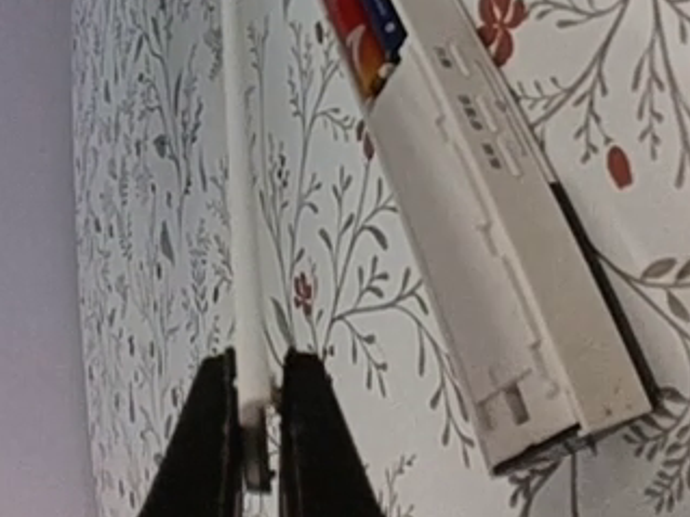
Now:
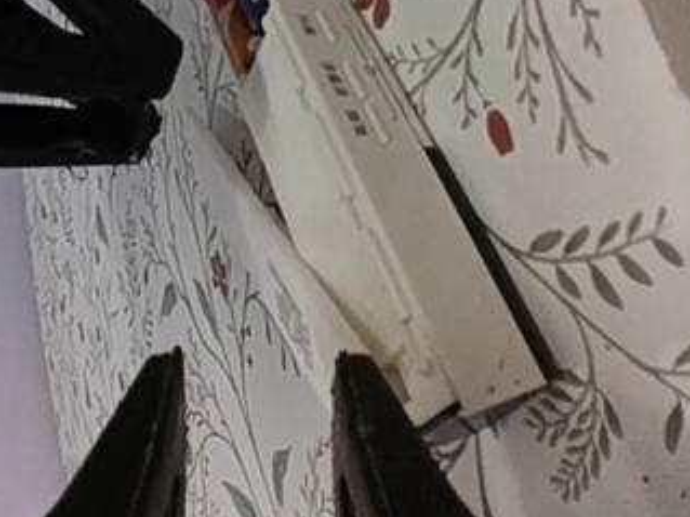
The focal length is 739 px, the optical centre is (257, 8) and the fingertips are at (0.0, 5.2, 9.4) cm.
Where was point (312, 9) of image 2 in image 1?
[447, 43]
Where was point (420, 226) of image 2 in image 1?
[548, 255]
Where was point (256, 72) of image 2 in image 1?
[386, 99]
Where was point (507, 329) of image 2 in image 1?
[619, 352]
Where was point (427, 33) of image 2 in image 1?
[551, 72]
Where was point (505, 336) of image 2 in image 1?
[618, 358]
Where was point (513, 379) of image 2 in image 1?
[626, 401]
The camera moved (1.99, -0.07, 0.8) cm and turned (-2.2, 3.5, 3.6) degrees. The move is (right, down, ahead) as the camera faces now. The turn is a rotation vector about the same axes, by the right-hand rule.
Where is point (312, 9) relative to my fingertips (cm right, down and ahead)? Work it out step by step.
In image 1: (447, 43)
Lens distortion: small
Corrected for the turn = (447, 43) rotated by (2.2, -3.5, -3.6) degrees = (400, 4)
Shift in x = 400 − 312 = 88 px
Pixels from centre = 400 − 257 = 143 px
Depth = (focal length × move right − pixels from centre × move ahead) ÷ shift = (739 × 1.99 − 143 × 0.8) ÷ 88 = (1470.61 − 114.4) ÷ 88 = 1356.21 ÷ 88 = 15.4 cm
Right of the camera = (x − centre x) × depth ÷ focal length = (312 − 257) × 15.4 ÷ 739 = 1.1 cm
Down from the camera = (y − centre y) × depth ÷ focal length = (9 − 8) × 15.4 ÷ 739 = 0.0 cm
From the fingertips = (right, down, depth) − fingertips = (1.1, 0.0, 15.4) − (0.0, 5.2, 9.4) = (1.1, -5.2, 6.0) cm
Would the fingertips close on that exact spot? no
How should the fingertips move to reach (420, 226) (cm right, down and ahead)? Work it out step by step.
In image 1: (548, 255)
Lens distortion: too large to triangulate
Depth ≈ 12.2 cm
Right of the camera ≈ 2.8 cm
Down from the camera ≈ 3.8 cm
From the fingertips = (right, down, depth) − fingertips = (2.8, 3.8, 12.2) − (0.0, 5.2, 9.4) = (2.8, -1.4, 2.8) cm
Would the fingertips close on that exact spot? no
